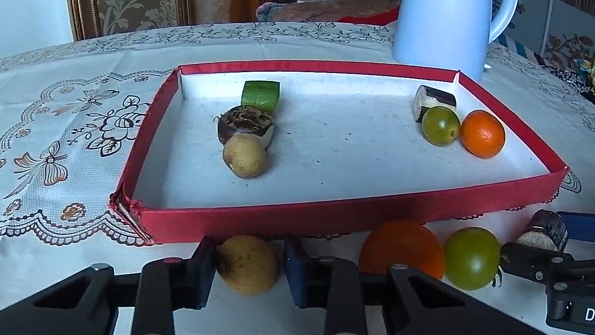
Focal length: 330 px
- What's the minimum gripper opening that fits around the similar tan fruit at (x=244, y=161)? Tell me briefly.
- It's about 26 millimetres across.
- Which is at less depth: the small round tan fruit at (x=249, y=270) or the red shallow cardboard tray at (x=342, y=221)? Tell me briefly.
- Looks like the small round tan fruit.
